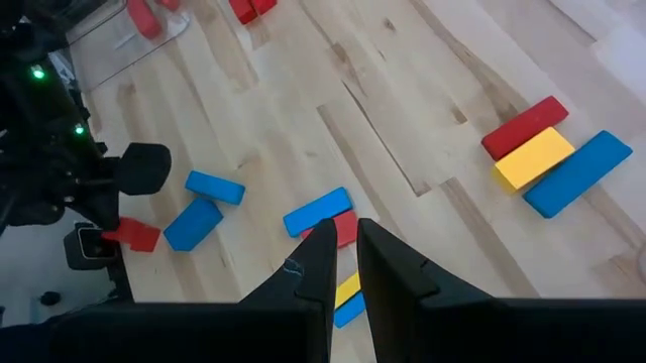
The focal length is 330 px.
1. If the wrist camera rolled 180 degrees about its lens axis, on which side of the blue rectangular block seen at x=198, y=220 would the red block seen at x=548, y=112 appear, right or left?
left
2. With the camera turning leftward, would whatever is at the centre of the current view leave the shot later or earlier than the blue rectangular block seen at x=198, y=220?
earlier
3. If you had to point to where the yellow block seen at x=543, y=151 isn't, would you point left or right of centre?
left
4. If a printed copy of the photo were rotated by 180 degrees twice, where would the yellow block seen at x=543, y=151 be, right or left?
right
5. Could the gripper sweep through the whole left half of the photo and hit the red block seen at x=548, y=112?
no
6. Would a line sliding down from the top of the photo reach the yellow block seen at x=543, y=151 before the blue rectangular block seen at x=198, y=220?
yes
